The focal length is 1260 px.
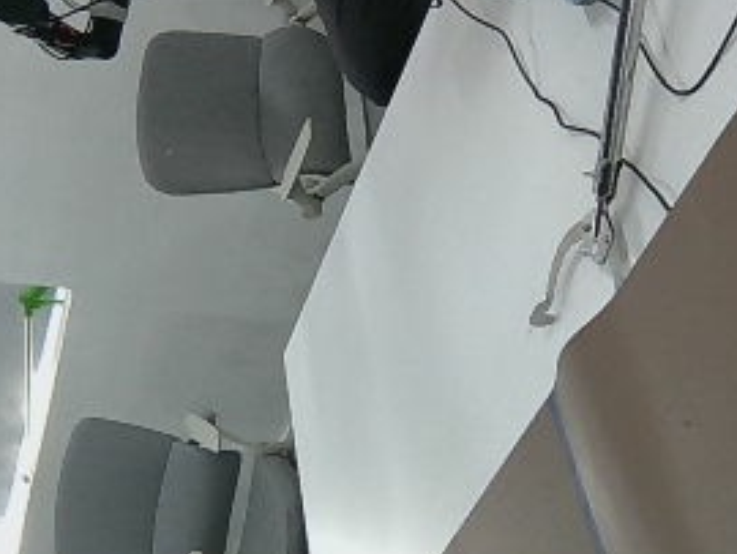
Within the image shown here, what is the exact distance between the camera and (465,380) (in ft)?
4.08

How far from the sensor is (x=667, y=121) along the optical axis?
37.47 inches

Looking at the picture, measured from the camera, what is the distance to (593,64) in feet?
3.51

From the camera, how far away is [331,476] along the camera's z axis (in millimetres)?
1593

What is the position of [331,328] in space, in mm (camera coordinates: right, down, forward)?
(-48, 68, 1658)

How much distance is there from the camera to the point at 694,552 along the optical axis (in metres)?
0.69

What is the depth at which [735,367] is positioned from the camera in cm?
66.8

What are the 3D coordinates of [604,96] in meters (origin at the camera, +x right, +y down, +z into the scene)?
(0.198, -0.151, 1.049)

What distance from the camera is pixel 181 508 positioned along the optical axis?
121.53 inches

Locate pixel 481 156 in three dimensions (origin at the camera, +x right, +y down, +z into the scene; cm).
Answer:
(11.4, -12.1, 126.6)

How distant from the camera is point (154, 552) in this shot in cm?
314.5

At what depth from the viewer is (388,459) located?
4.650 feet

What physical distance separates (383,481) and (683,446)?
742 millimetres
